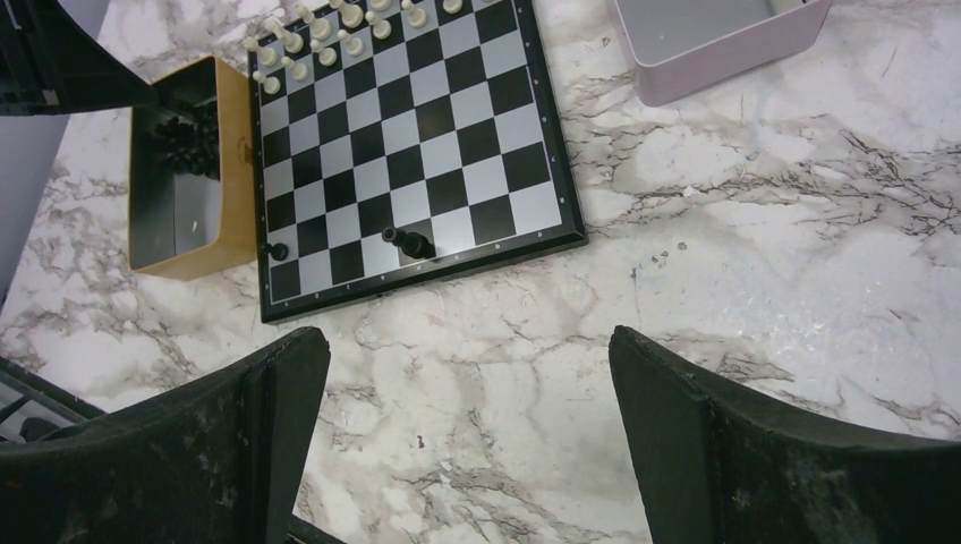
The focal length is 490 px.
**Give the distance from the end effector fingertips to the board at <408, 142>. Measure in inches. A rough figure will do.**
11

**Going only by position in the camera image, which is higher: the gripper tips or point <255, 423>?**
The gripper tips.

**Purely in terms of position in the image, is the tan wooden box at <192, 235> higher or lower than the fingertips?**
Higher.

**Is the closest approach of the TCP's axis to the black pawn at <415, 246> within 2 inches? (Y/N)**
N.

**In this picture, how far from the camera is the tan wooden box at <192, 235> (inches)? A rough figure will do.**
19

